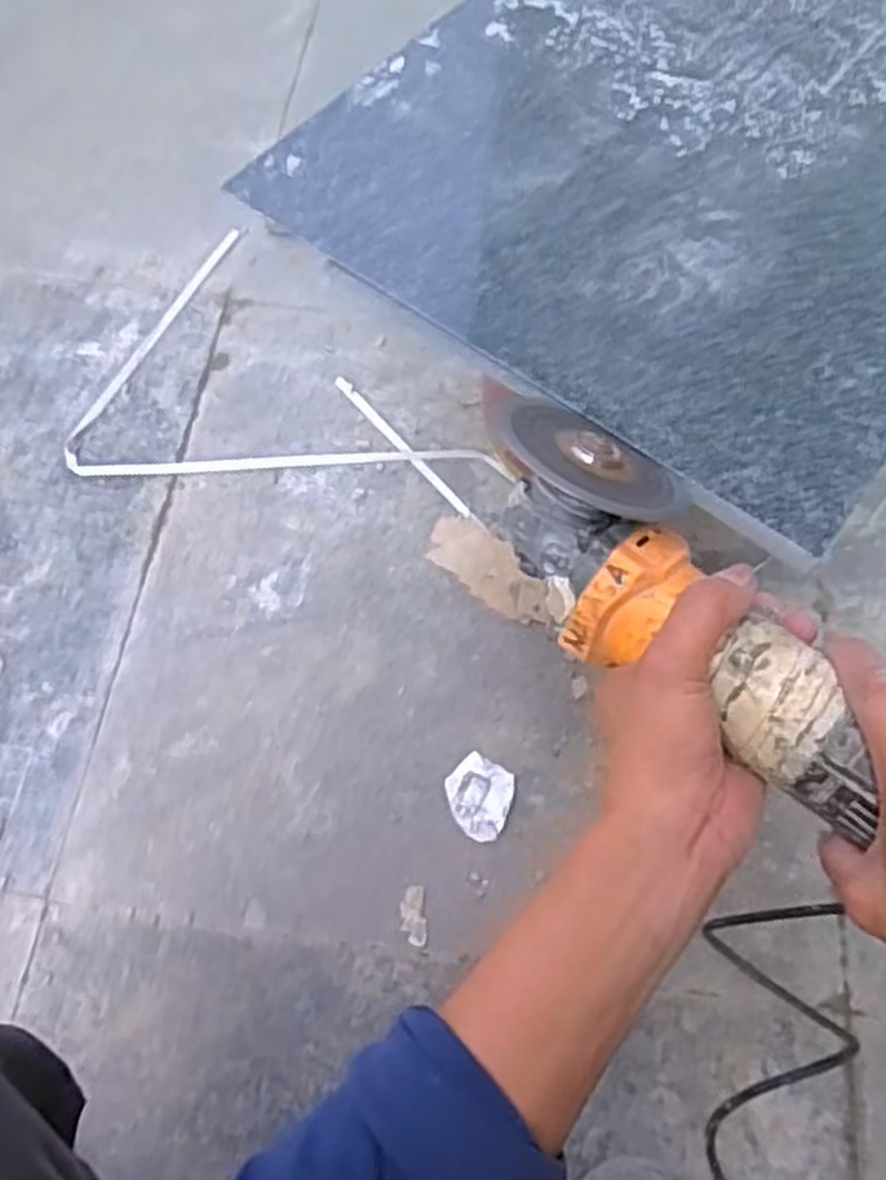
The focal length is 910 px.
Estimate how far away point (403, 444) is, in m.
0.864
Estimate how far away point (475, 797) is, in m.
0.714
